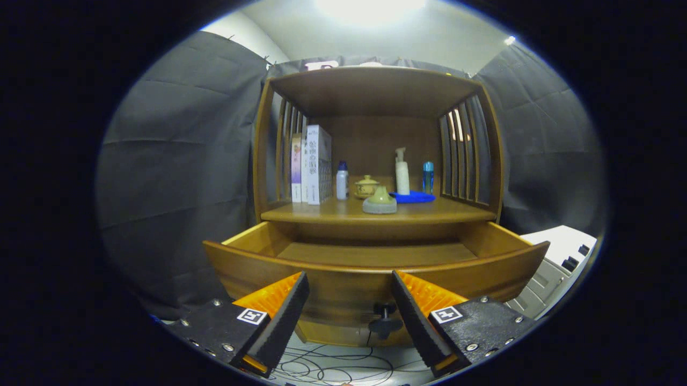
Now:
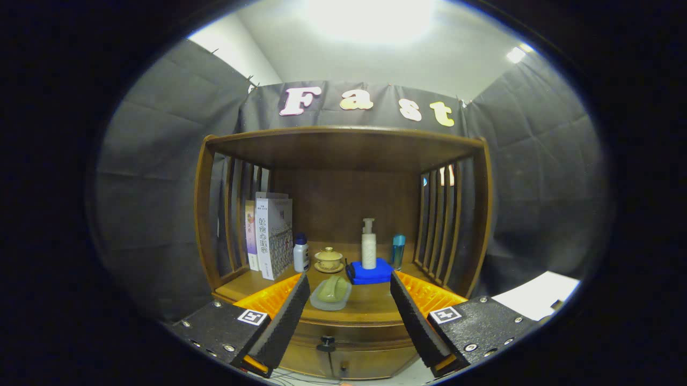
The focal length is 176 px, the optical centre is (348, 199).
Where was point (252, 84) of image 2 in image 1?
[269, 63]
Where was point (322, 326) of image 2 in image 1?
[379, 222]
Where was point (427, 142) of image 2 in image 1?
[440, 81]
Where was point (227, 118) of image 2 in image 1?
[251, 89]
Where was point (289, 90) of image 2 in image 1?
[307, 64]
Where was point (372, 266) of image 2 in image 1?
[407, 192]
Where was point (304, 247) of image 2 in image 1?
[345, 173]
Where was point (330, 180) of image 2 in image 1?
[363, 125]
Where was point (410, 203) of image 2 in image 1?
[433, 144]
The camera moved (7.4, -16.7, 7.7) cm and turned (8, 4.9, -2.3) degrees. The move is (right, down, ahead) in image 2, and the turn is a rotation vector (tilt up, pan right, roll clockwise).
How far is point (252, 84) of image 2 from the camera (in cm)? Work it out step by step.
Match in image 1: (269, 63)
Lens distortion: too large to triangulate
Estimated depth: about 99.4 cm
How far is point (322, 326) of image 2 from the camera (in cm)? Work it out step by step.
Match in image 1: (379, 222)
Lens distortion: too large to triangulate
Estimated depth: about 23.3 cm
